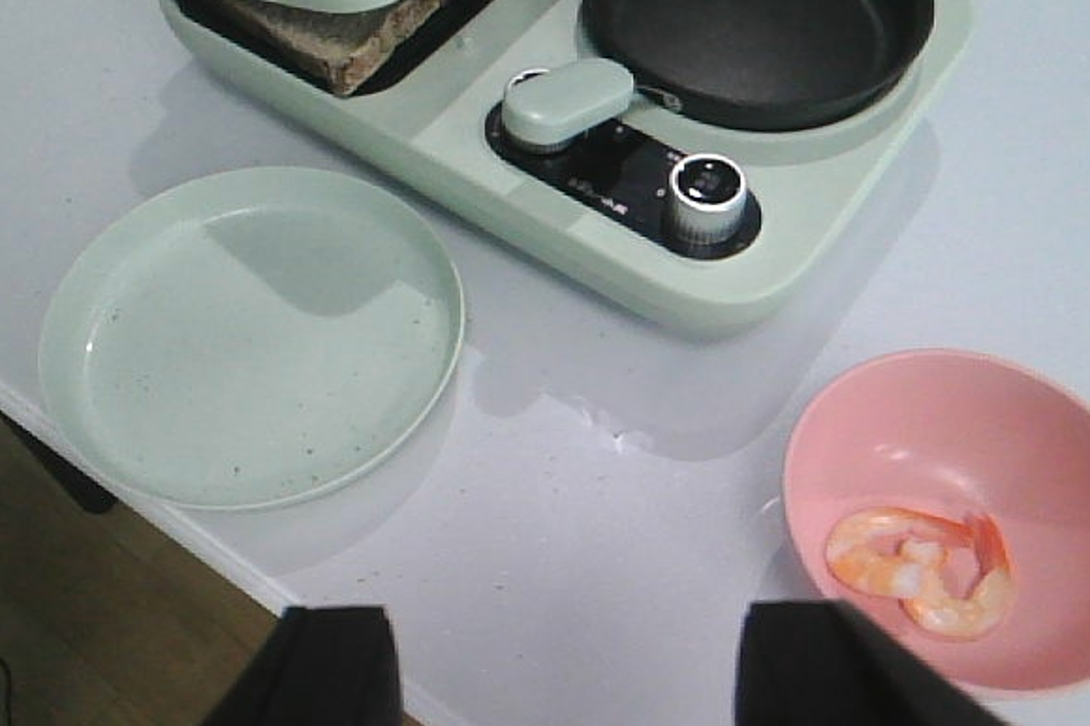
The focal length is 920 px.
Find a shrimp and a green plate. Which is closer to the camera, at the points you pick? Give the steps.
Shrimp: pixel (887, 552), depth ≈ 37.0 cm
Green plate: pixel (249, 341), depth ≈ 42.8 cm
Compare the depths: 37.0 < 42.8
Answer: shrimp
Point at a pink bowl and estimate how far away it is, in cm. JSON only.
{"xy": [948, 433], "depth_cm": 38.2}
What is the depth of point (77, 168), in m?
0.488
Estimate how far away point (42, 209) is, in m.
0.474
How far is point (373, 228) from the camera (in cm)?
45.8
